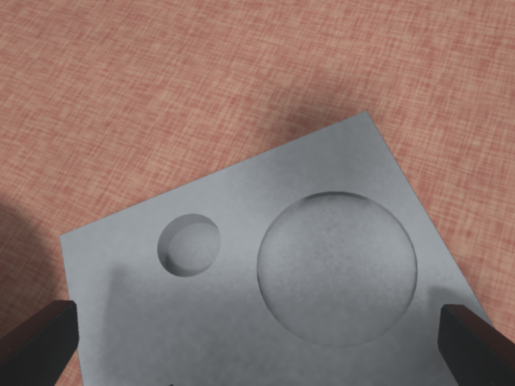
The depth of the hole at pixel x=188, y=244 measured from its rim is 0.4 inches.
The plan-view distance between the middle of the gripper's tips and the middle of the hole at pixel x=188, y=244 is 1.7 inches.
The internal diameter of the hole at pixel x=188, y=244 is 1.0 inches.
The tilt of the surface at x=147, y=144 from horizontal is 0°.
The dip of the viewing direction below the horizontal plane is 64°.
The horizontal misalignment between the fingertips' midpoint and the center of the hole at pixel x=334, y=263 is 1.3 inches.
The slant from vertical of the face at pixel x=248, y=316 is 90°.
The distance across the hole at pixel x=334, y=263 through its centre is 2.2 inches.
